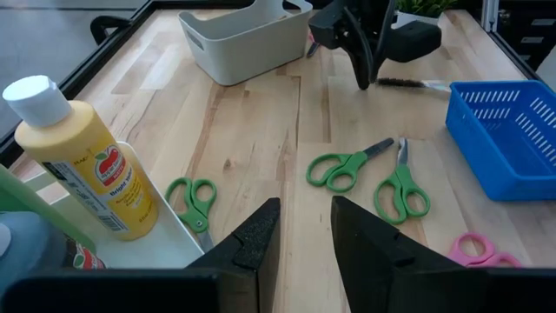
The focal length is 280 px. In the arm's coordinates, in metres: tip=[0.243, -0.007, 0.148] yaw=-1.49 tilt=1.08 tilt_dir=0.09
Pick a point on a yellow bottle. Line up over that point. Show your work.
Yellow bottle: pixel (87, 165)
Spot straight below the gripper: below the image
Gap right in the image ≈ -0.148 m
Gap up in the image ≈ 0.069 m
Image right, in the arm's axes = (cos(yaw), sin(yaw)) = (cos(-1.49), sin(-1.49)) = (0.081, -0.997)
Image up, in the arm's axes = (-sin(yaw), cos(yaw)) = (0.997, 0.081)
Move = gap right * image right + gap up * image up = -0.148 * (0.081, -0.997) + 0.069 * (0.997, 0.081) = (0.057, 0.153) m
Target = tip + move = (0.243, -0.007) + (0.057, 0.153) = (0.300, 0.146) m
Distance to move = sqrt(0.057^2 + 0.153^2) = 0.163 m
Lined up before moving (within 0.02 m)? 0.163 >= 0.02, so no
